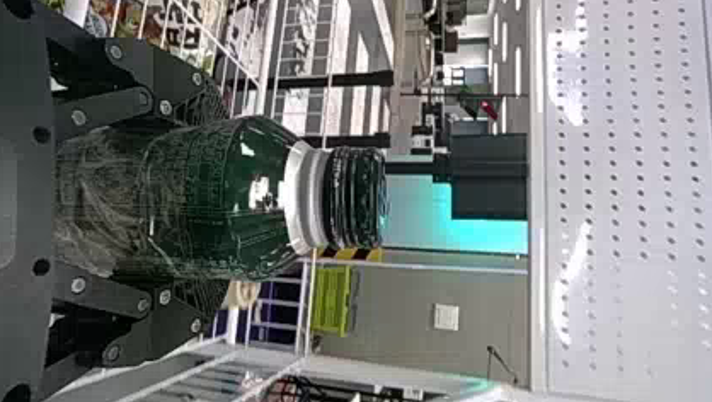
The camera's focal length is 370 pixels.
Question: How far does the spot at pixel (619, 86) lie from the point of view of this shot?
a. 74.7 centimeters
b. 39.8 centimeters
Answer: b

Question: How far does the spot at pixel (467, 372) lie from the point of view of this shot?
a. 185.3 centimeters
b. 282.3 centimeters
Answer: a

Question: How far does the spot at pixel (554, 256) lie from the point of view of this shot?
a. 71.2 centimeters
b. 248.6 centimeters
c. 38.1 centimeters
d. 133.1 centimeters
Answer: c

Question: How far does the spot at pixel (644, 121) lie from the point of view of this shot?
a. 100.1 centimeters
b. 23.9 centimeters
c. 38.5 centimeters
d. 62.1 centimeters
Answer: c

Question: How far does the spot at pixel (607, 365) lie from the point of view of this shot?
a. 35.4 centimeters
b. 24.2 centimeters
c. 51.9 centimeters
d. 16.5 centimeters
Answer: a

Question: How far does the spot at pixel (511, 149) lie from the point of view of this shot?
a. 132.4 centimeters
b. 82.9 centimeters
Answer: a

